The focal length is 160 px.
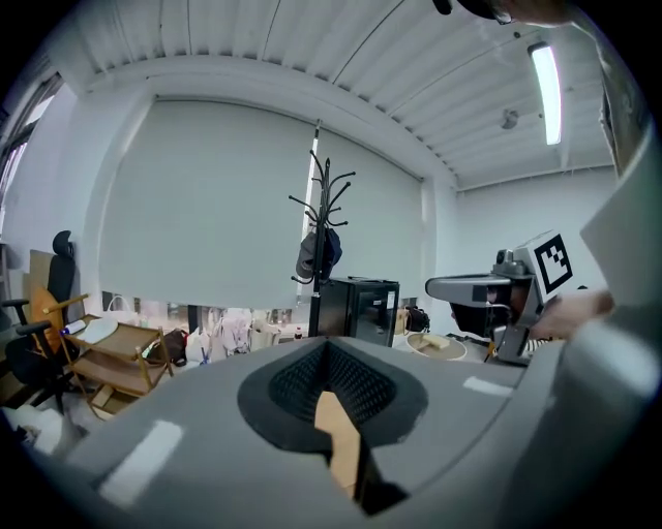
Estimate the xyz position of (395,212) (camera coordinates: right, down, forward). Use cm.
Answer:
(83.8, -62.3, 181.6)

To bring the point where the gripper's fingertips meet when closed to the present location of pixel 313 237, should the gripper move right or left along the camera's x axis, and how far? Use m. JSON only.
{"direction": "left", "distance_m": 0.087}

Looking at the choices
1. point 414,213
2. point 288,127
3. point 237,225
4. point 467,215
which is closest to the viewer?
point 237,225

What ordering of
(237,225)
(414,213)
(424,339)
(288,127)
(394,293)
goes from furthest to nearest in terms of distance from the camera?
(414,213)
(424,339)
(288,127)
(237,225)
(394,293)

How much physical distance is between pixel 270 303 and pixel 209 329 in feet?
1.794

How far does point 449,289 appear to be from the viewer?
161 millimetres

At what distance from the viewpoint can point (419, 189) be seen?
210.4 cm

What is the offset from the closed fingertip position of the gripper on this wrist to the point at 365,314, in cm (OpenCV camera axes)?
(19.8, 23.9, 71.8)

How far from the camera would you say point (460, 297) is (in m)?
0.148

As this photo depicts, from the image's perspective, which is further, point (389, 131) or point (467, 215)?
point (467, 215)

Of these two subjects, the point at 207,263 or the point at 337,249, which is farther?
the point at 207,263

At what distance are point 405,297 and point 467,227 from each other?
1.943 meters

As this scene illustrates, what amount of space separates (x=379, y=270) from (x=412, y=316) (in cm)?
76.8

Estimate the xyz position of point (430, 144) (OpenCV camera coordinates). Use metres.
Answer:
(1.469, -1.698, 1.687)

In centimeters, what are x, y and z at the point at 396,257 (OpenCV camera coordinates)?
(83.1, -5.1, 181.5)

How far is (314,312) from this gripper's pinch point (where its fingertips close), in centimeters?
71.8

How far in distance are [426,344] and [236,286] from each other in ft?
5.969

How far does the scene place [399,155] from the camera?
5.742 ft

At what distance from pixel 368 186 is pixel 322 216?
1134 millimetres

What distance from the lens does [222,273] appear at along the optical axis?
103.2cm

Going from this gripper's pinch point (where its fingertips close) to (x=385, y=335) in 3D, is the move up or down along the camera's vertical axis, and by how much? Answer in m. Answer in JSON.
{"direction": "down", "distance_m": 0.417}

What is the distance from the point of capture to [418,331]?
5.739 feet

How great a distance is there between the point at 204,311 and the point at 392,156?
2702mm

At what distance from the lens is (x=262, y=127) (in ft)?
3.624

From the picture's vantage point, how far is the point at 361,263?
5.141ft

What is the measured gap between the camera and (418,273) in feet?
6.722

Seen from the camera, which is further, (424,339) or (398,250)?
(398,250)
